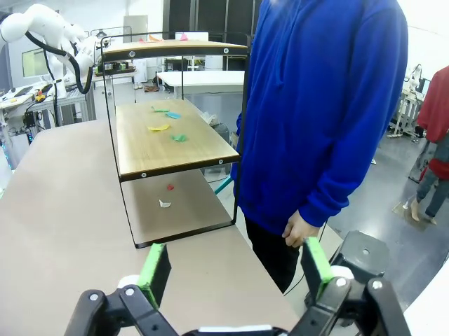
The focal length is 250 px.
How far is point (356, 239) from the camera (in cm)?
107.6
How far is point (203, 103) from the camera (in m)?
3.337
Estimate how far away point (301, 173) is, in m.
0.587
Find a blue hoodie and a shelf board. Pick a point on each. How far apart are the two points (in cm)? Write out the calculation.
Blue hoodie: pixel (327, 66), depth: about 44.0 cm
Shelf board: pixel (195, 213), depth: about 54.5 cm
Offset across the image: about 40.2 cm
Depth offset = 54.5 - 44.0 = 10.5 cm
Straight-line distance = sqrt(offset across the image^2 + depth offset^2) = sqrt(40.2^2 + 10.5^2) = 41.5 cm
